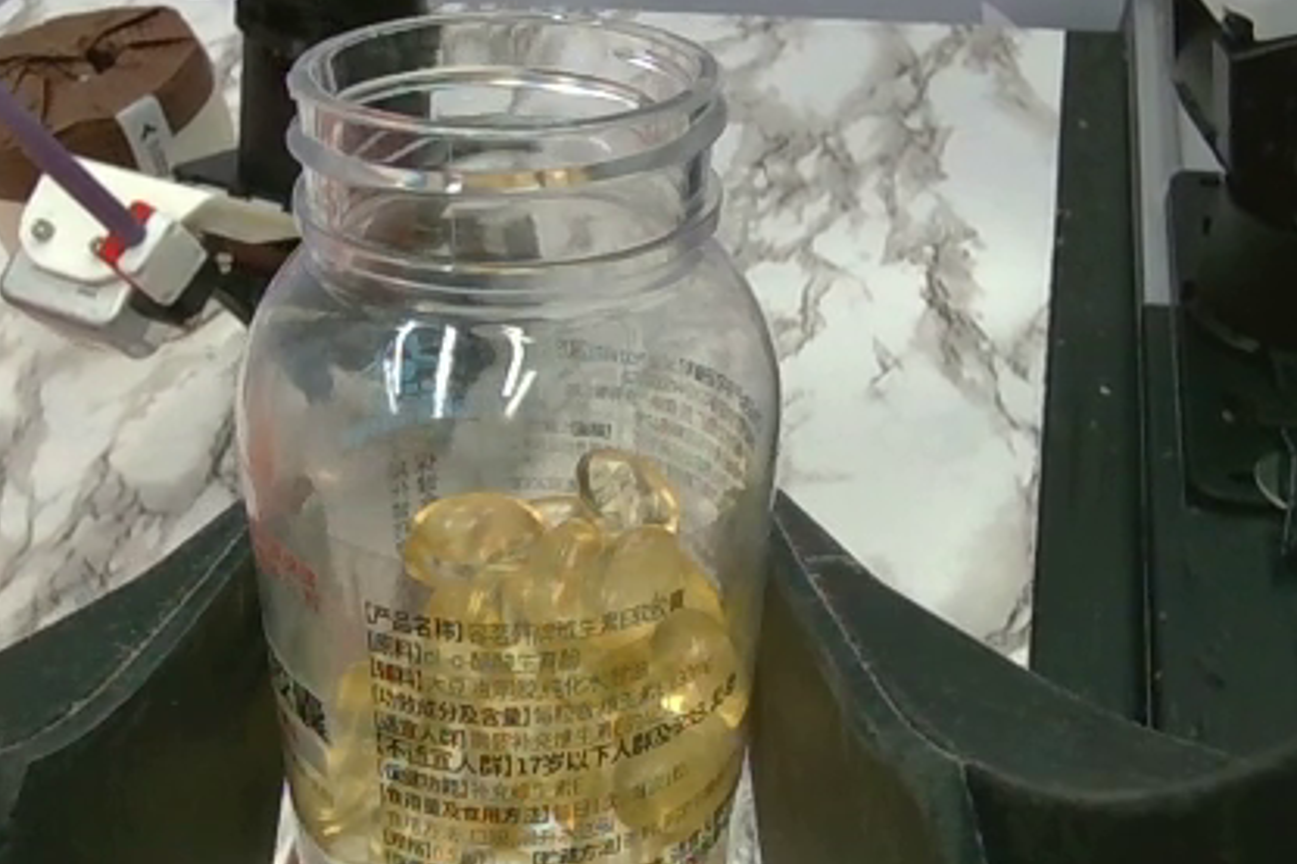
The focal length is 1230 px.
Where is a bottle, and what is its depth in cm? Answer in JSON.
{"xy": [509, 419], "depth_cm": 9.6}
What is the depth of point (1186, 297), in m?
0.477
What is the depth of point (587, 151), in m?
0.089
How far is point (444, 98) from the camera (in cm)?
10.6
